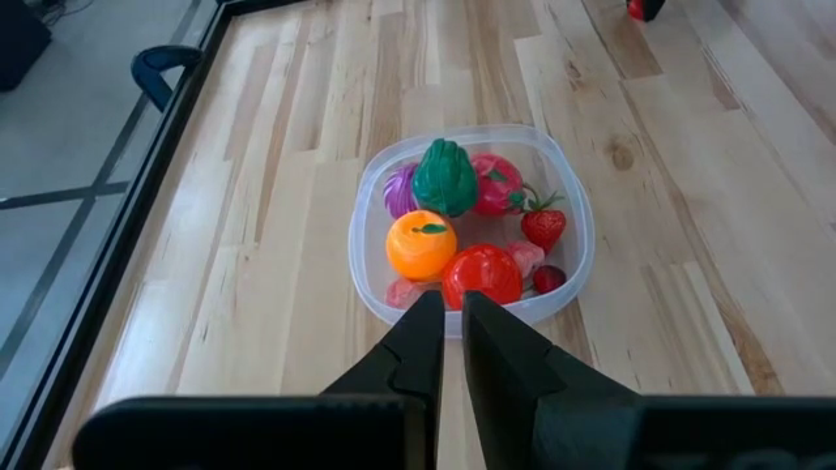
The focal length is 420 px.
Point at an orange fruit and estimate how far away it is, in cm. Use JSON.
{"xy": [422, 235], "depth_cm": 28.7}
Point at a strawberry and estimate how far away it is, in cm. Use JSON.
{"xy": [550, 276], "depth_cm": 29.2}
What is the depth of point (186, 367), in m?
0.335
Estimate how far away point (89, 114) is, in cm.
231.2
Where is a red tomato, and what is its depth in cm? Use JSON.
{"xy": [480, 269], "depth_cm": 27.5}
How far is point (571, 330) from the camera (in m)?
0.294
